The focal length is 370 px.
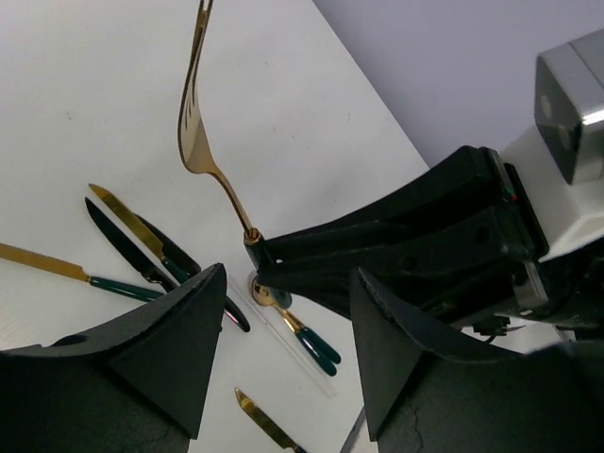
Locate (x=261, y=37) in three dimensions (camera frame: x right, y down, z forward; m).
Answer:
(-0.065, -0.321, 0.615)

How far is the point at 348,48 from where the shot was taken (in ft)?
2.551

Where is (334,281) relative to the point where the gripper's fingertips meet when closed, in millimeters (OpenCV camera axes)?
(23, 10, 42)

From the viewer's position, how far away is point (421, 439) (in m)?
0.068

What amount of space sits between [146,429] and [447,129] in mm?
815

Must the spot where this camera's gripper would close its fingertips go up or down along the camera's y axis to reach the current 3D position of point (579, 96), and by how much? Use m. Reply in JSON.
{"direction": "up", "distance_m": 0.062}

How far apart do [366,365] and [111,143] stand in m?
0.431

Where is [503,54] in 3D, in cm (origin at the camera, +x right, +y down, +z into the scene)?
(35.2, -30.3, 63.3)

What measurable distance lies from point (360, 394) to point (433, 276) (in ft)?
1.514

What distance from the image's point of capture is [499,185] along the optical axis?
16.1 cm

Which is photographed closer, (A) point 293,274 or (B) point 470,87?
(A) point 293,274

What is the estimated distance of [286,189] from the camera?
0.570 m

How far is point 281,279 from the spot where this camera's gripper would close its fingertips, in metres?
0.044

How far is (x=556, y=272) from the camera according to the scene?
0.620ft

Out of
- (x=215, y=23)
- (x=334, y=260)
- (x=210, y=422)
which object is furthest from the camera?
(x=215, y=23)

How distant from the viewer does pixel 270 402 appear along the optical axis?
18.65 inches

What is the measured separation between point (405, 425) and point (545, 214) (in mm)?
123

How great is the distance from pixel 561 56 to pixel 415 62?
663 millimetres

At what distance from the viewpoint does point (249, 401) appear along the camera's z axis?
1.502 feet

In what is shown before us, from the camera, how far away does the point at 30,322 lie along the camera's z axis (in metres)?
0.354

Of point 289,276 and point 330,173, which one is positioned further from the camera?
point 330,173

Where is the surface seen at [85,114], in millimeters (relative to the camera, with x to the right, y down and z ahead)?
(-251, -133, 427)

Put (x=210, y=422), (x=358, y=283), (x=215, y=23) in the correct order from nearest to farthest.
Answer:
(x=358, y=283)
(x=210, y=422)
(x=215, y=23)

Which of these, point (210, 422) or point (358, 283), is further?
point (210, 422)

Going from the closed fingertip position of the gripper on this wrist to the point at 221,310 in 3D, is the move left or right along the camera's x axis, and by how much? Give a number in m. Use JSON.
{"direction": "left", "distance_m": 0.024}

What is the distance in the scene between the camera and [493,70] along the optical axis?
0.658 meters

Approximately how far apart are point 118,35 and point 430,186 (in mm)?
479
